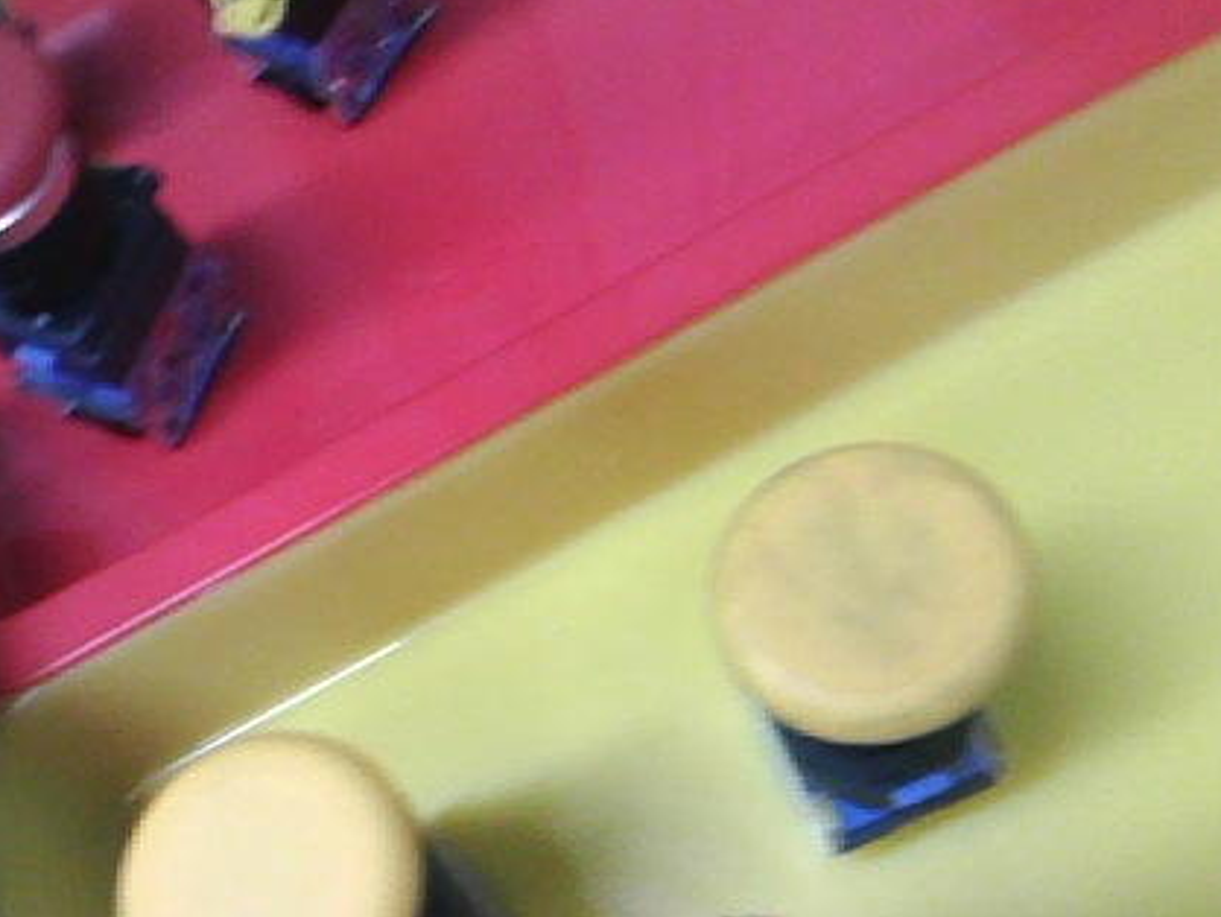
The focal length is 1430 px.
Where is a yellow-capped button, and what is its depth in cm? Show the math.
Pixel: (871, 576)
Edge pixels: (714, 594), (1026, 594)
Size in pixels = 1026 − 714 = 312 px
Real size ≈ 3.6 cm
Depth = focal length × real size / size in pixels = 1430 × 3.6 / 312 = 16.5 cm
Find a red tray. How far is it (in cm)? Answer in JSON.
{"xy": [585, 162], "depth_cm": 28.8}
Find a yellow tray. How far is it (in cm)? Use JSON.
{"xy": [1164, 319], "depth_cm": 25.2}
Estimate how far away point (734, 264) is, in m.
0.239
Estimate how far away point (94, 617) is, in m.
0.244
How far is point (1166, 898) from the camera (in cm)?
22.2
